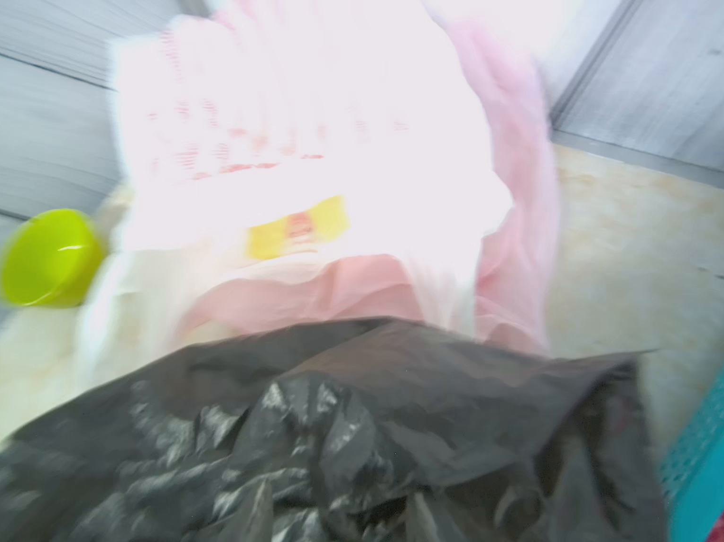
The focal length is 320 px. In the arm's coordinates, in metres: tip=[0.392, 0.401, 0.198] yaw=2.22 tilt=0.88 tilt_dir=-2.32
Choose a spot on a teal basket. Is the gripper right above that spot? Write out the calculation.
Teal basket: at (719, 445)
Where the gripper would land: (390, 460)
Gap right in the picture ≈ 0.203 m
Gap up in the picture ≈ 0.011 m
Picture right, in the arm's axes = (cos(yaw), sin(yaw)) = (cos(2.22), sin(2.22)) = (-0.605, 0.797)
Picture up, in the arm's axes = (-sin(yaw), cos(yaw)) = (-0.797, -0.605)
Move = gap right × picture right + gap up × picture up = 0.203 × (-0.605, 0.797) + 0.011 × (-0.797, -0.605) = (-0.132, 0.155) m
New position = tip + move = (0.392, 0.401) + (-0.132, 0.155) = (0.260, 0.556) m
Length of the move = √((-0.132)² + 0.155²) = 0.204 m
Lined up (within 0.02 m)? 0.204 ≥ 0.02, so no
